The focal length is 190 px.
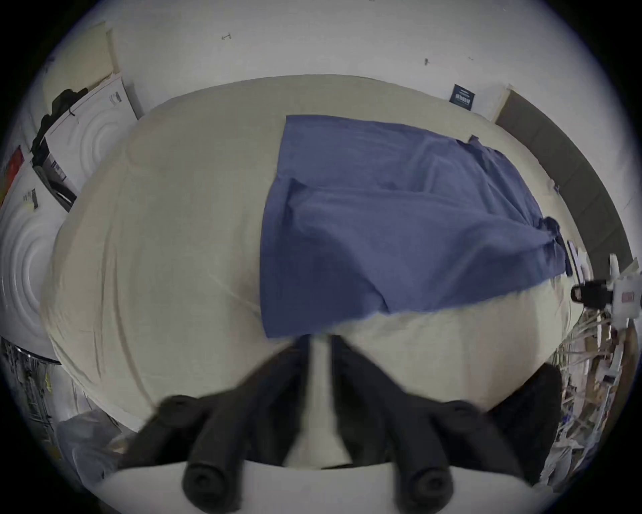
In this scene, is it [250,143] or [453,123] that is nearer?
[250,143]

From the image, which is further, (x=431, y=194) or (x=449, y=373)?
(x=431, y=194)

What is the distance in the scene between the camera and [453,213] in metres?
0.231

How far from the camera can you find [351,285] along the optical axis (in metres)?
0.179

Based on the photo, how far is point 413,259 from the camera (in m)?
0.196

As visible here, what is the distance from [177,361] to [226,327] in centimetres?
7.3

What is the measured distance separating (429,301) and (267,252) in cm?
17.9

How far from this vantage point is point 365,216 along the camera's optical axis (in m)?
0.209

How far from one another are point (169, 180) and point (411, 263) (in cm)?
37.4

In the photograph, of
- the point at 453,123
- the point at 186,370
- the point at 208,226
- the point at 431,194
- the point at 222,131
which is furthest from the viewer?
the point at 453,123

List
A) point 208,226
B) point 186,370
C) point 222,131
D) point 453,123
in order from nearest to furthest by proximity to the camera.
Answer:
1. point 186,370
2. point 208,226
3. point 222,131
4. point 453,123

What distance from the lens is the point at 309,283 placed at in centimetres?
17.8

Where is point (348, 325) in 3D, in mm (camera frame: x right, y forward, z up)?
(25, 171, -64)

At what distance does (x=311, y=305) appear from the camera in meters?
0.170

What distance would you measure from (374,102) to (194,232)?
53.7 cm

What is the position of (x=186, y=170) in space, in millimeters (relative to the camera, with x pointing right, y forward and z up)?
(-219, 237, 142)

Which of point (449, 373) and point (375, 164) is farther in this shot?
point (375, 164)

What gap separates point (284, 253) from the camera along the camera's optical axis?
0.188 metres

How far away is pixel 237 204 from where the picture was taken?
8.21 inches

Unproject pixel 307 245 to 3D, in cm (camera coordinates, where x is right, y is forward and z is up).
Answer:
(-1.5, 19.4, 1.2)

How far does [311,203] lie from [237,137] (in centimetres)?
21.8

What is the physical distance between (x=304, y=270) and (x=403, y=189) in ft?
0.583

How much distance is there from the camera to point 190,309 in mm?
158
